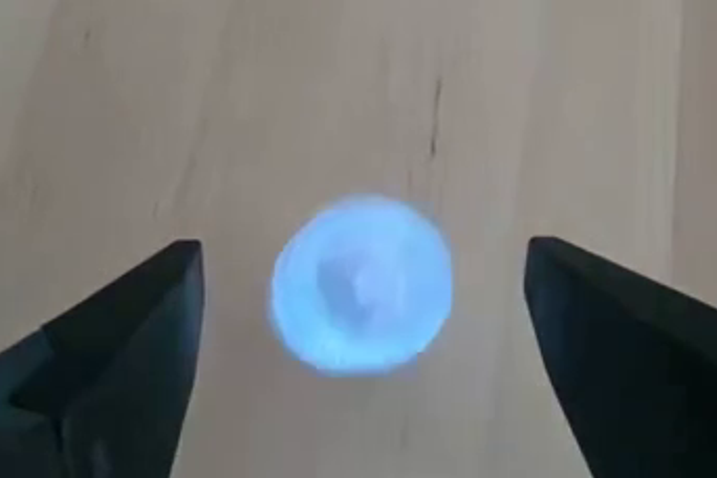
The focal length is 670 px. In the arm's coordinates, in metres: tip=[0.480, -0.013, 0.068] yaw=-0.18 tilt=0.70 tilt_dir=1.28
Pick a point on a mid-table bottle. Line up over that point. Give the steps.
Mid-table bottle: at (361, 286)
Where the gripper would land: (372, 272)
Gap right in the picture ≈ -0.003 m
Gap up in the picture ≈ -0.003 m
Picture right, in the arm's axes = (cos(yaw), sin(yaw)) = (cos(-0.18), sin(-0.18)) = (0.984, -0.179)
Picture up, in the arm's axes = (-sin(yaw), cos(yaw)) = (0.179, 0.984)
Move = gap right * picture right + gap up * picture up = -0.003 * (0.984, -0.179) + (-0.003) * (0.179, 0.984) = (-0.003, -0.002) m
Goal = tip + move = (0.480, -0.013) + (-0.003, -0.002) = (0.477, -0.015) m
Distance to move = sqrt((-0.003)^2 + (-0.002)^2) = 0.004 m
Lined up before moving (within 0.02 m)? 0.004 < 0.02, so yes
